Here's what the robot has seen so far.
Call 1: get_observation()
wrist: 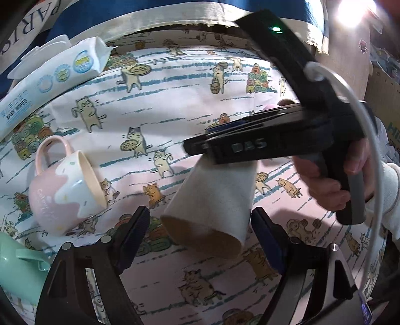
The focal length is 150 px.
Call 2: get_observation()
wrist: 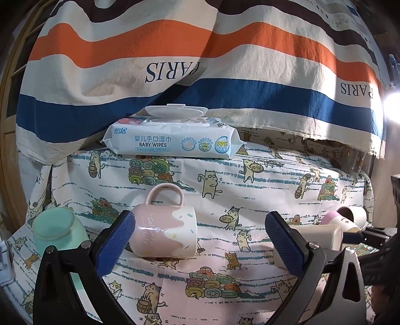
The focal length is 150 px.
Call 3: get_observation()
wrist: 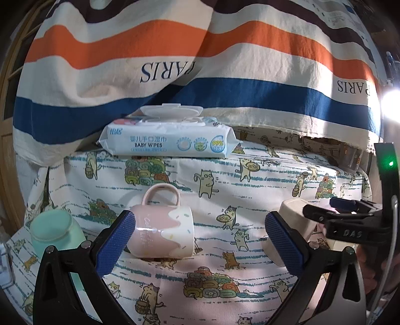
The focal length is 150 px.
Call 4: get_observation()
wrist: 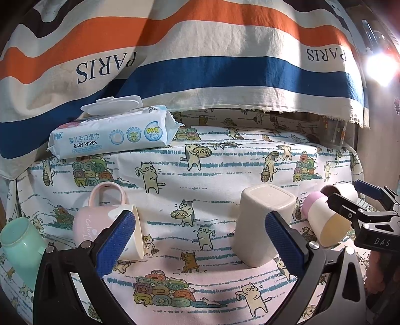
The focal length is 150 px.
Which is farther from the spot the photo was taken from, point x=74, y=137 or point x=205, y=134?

point x=205, y=134

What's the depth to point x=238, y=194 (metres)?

0.243 meters

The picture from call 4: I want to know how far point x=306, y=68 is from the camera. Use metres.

0.247 meters

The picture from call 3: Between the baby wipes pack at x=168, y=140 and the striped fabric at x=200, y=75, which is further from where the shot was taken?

the striped fabric

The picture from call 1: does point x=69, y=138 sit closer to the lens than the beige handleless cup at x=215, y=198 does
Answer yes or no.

no

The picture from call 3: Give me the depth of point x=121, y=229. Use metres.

0.088 meters

